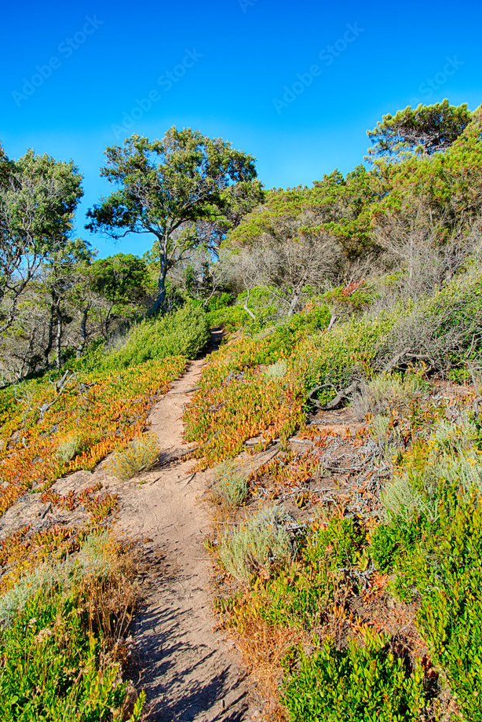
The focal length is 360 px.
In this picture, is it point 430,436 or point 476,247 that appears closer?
point 430,436

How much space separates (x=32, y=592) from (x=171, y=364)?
34.3ft

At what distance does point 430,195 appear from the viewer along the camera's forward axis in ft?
38.3

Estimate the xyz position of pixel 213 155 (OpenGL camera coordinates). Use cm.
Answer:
(-165, 1248, -2144)

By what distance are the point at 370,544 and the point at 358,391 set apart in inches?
135

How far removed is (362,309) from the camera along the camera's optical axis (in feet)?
36.9

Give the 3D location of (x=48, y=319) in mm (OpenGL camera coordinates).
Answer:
(-12166, 2637, -22199)

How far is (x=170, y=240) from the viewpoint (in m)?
23.5

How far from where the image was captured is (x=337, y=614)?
10.4ft

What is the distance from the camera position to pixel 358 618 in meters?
3.05

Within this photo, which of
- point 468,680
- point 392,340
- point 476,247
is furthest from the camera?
point 476,247

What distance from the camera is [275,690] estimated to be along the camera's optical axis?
2.80 m

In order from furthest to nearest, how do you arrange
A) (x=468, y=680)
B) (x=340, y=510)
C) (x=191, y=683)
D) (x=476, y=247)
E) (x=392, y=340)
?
(x=476, y=247) → (x=392, y=340) → (x=340, y=510) → (x=191, y=683) → (x=468, y=680)

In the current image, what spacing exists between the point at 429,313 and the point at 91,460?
24.3 feet

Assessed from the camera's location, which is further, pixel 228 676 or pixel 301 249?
pixel 301 249

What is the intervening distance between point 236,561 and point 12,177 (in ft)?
67.5

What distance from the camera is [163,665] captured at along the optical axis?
10.3 feet

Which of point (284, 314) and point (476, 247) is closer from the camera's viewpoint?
point (476, 247)

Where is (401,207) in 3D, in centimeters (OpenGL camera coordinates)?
(554, 530, -1239)

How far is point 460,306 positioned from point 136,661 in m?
7.18

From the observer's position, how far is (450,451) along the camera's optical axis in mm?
4087

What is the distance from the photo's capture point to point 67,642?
2.88m

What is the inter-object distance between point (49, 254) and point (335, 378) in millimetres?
16919
